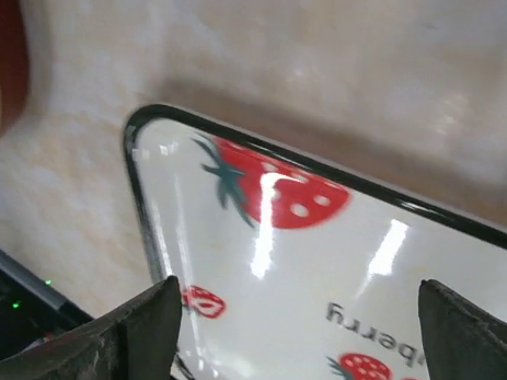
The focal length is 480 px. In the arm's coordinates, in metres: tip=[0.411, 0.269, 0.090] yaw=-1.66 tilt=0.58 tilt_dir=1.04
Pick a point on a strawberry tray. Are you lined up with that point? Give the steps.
Strawberry tray: at (300, 249)
Spot straight below the gripper: (381, 193)
Offset right in the image ≈ -0.042 m
Offset up in the image ≈ -0.051 m
Image right, in the arm's axes = (cos(yaw), sin(yaw)) = (cos(-1.66), sin(-1.66)) = (-0.089, -0.996)
Image up, in the arm's axes = (-sin(yaw), cos(yaw)) = (0.996, -0.089)
Move = offset right × image right + offset up × image up = -0.042 × (-0.089, -0.996) + (-0.051) × (0.996, -0.089) = (-0.047, 0.046) m
New position = tip + move = (0.411, 0.269) + (-0.047, 0.046) = (0.364, 0.315) m
Length of the move = √((-0.047)² + 0.046²) = 0.066 m
Lined up (within 0.02 m)? 0.066 ≥ 0.02, so no
